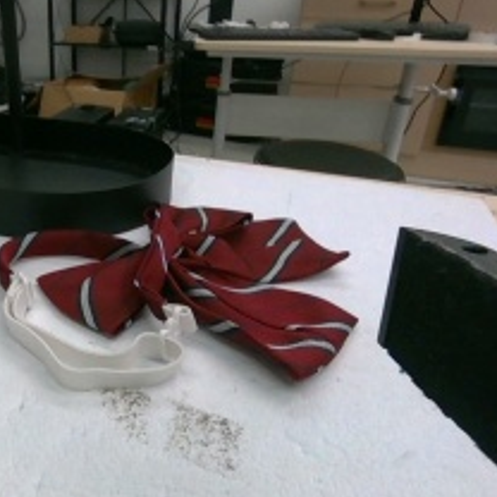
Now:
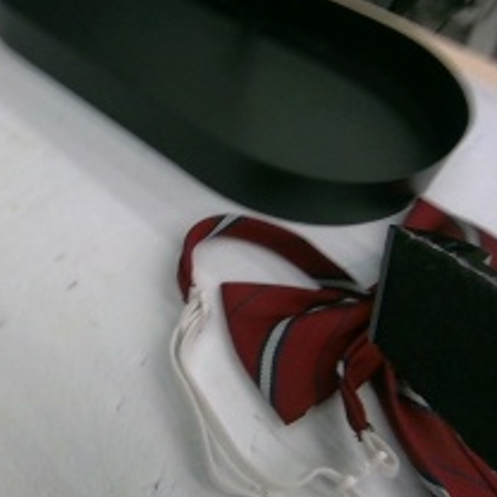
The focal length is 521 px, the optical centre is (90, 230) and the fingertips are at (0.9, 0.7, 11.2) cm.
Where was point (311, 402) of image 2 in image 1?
[127, 317]
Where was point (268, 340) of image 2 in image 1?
[81, 294]
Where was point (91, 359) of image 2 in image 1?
out of view
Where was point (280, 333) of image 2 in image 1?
[87, 286]
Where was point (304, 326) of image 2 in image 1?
[103, 275]
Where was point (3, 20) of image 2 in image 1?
out of view
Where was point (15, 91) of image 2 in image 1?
out of view
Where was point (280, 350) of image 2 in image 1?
[92, 295]
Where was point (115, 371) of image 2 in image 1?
out of view
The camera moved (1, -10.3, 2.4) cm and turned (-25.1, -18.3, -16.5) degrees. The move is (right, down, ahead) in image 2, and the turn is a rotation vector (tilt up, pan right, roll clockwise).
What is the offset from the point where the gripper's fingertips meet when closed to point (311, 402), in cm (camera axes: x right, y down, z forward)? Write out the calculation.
Same point in image 1: (127, 317)
Lens distortion: small
Without the rotation = (127, 317) rotated by (25.1, 18.3, 16.5) degrees = (313, 118)
Disparity in y = 118 − 402 = -284 px
Pixels from centre = 118 − 230 = -112 px
Depth = (focal length × move down − pixels from centre × move ahead) / disparity = (521 × (-10.3) − (-112) × 2.4) / (-284) = (-5366.3 − (-268.8)) / (-284) = -5097.5 / (-284) = 17.9 cm
Right of the camera = (x − centre x) × depth / focal length = (311 − 90) × 17.9 / 521 = 7.6 cm
Down from the camera = (y − centre y) × depth / focal length = (402 − 230) × 17.9 / 521 = 5.9 cm
From the fingertips = (right, down, depth) − fingertips = (7.6, 5.9, 17.9) − (0.9, 0.7, 11.2) = (6.7, 5.2, 6.7) cm
If I closed now, would that point be between the fingertips? no
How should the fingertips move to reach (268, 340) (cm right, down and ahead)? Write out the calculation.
Same point in image 1: (81, 294)
Lens distortion: small
Without the rotation = (81, 294) rotated by (25.1, 18.3, 16.5) degrees = (272, 79)
Disparity in y = 79 − 340 = -261 px
Pixels from centre = 79 − 230 = -151 px
Depth = (focal length × move down − pixels from centre × move ahead) / disparity = (521 × (-10.3) − (-151) × 2.4) / (-261) = (-5366.3 − (-362.4)) / (-261) = -5003.9 / (-261) = 19.2 cm
Right of the camera = (x − centre x) × depth / focal length = (268 − 90) × 19.2 / 521 = 6.6 cm
Down from the camera = (y − centre y) × depth / focal length = (340 − 230) × 19.2 / 521 = 4.1 cm
From the fingertips = (right, down, depth) − fingertips = (6.6, 4.1, 19.2) − (0.9, 0.7, 11.2) = (5.7, 3.4, 8.0) cm
If I closed now, would that point be between the fingertips? no
